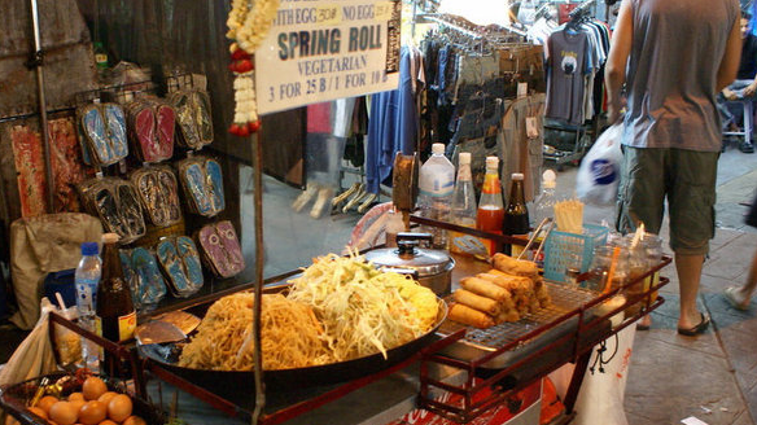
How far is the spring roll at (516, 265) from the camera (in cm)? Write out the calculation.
Opposite edges: (492, 260), (540, 272)
Actual span ~ 15.8 cm
Span in the image = sqrt((540 - 492)**2 + (272 - 260)**2) = 49 px
Focal length ~ 730 px
Distance = focal length * actual span / span in the image = 730 * 15.8 / 49 = 235.4 cm
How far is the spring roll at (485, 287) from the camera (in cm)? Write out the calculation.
Opposite edges: (461, 280), (511, 298)
Actual span ~ 15.9 cm
Span in the image = sqrt((511 - 461)**2 + (298 - 280)**2) = 53 px
Distance = focal length * actual span / span in the image = 730 * 15.9 / 53 = 219.0 cm
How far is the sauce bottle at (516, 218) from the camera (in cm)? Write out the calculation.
Opposite edges: (511, 174), (511, 253)
Actual span ~ 32.2 cm
Span in the image = 253 - 174 = 79 px
Distance = focal length * actual span / span in the image = 730 * 32.2 / 79 = 297.5 cm
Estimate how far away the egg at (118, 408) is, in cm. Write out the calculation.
Opposite edges: (120, 394), (120, 422)
Actual span ~ 6.9 cm
Span in the image = 422 - 394 = 28 px
Distance = focal length * actual span / span in the image = 730 * 6.9 / 28 = 179.9 cm
